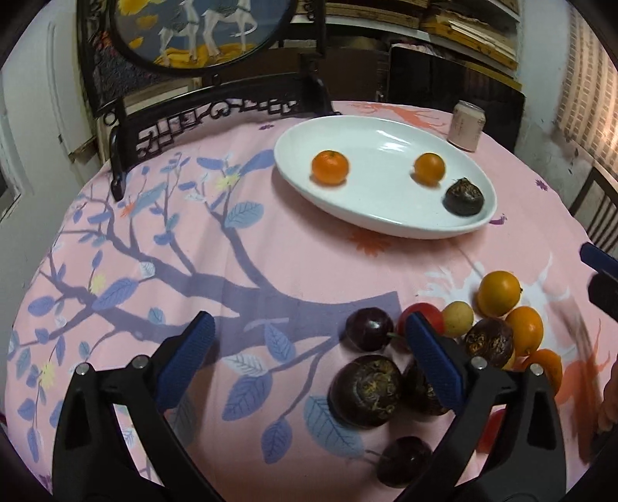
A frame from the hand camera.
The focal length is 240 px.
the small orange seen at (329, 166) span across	37 millimeters.
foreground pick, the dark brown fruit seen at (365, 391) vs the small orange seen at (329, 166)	The dark brown fruit.
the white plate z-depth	227 millimeters.
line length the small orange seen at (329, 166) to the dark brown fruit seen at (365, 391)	190 millimeters.
